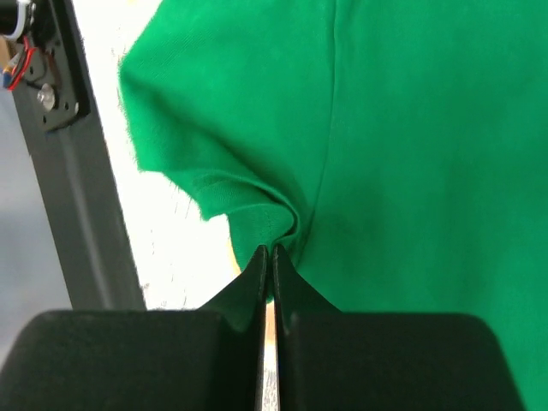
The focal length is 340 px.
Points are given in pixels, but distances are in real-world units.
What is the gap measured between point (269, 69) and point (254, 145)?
3.4 cm

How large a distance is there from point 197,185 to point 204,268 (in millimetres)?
70

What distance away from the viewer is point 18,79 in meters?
0.278

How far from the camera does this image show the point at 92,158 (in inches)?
10.13

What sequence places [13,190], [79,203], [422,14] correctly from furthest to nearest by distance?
[13,190], [79,203], [422,14]

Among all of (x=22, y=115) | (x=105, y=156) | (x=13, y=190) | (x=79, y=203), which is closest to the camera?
(x=105, y=156)

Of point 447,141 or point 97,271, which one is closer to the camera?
point 447,141

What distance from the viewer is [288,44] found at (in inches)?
5.59

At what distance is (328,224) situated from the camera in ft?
0.500

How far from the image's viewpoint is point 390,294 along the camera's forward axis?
0.145m

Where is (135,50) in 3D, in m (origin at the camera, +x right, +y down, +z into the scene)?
(-0.066, -0.075, 0.158)

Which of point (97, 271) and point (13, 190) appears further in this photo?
point (13, 190)

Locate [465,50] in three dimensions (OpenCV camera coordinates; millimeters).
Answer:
(66, -54, 114)

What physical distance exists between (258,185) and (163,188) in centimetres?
9.2

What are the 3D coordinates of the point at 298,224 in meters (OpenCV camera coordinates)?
(0.011, 0.007, 0.153)

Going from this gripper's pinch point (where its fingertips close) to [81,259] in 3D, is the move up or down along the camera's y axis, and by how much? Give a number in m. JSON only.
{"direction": "down", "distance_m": 0.026}

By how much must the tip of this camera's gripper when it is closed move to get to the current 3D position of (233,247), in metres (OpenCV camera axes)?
(-0.020, 0.001, 0.028)

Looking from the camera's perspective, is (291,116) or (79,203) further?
(79,203)

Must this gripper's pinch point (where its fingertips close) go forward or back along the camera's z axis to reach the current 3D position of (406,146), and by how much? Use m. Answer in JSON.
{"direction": "back", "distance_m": 0.019}

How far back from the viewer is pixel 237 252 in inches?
6.90

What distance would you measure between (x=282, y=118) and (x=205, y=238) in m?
0.093

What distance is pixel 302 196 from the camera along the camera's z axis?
15.4 centimetres

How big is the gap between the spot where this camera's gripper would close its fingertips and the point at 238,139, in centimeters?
5.5

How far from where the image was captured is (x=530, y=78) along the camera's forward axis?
0.353ft

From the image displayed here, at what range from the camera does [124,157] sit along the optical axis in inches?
9.23

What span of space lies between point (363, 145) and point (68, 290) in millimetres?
321

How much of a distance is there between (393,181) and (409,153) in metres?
0.012
